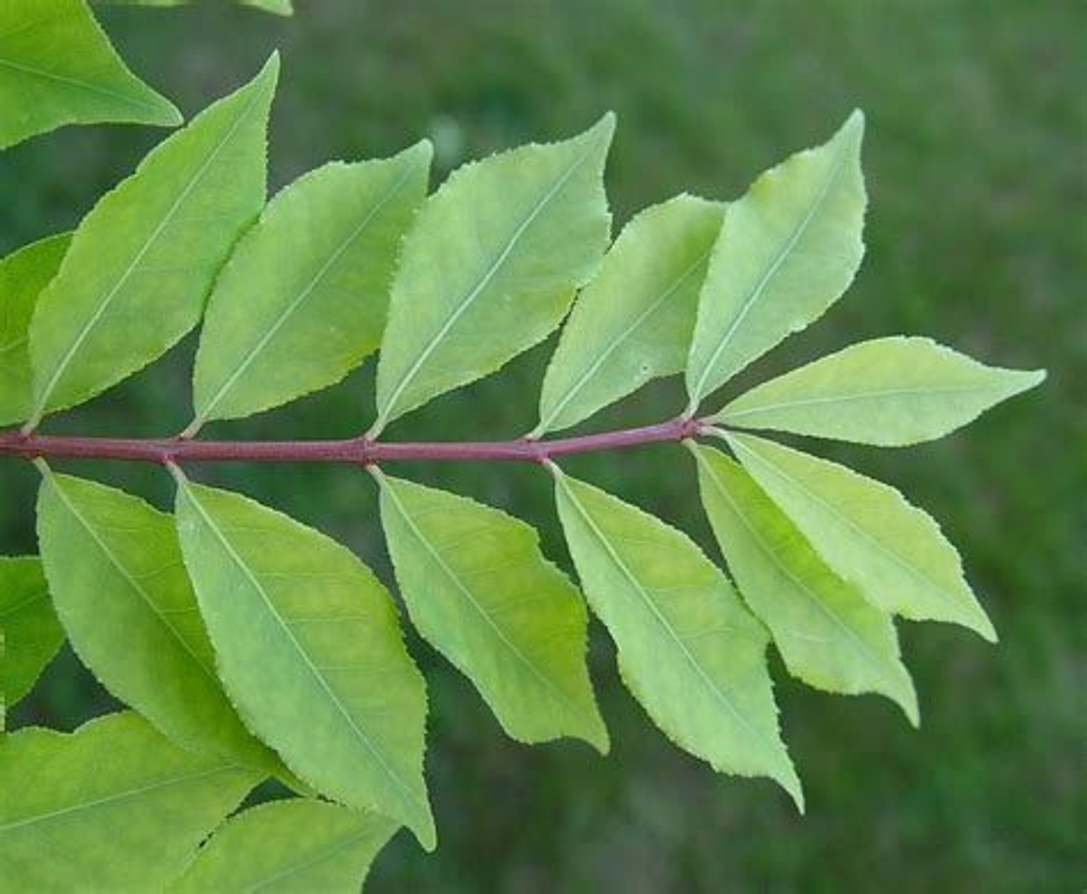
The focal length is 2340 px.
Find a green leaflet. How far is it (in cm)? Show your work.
Location: (150, 251)
Opposite edges: (30, 425), (278, 63)
Apparent size = √((278 − 30)² + (425 − 63)²) = 439 px
True size ≈ 5.3 cm
Depth = focal length × true size ÷ apparent size = 2340 × 5.3 ÷ 439 = 28.3 cm
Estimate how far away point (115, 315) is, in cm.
28.5
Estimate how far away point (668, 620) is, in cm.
29.2
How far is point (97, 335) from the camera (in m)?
0.28
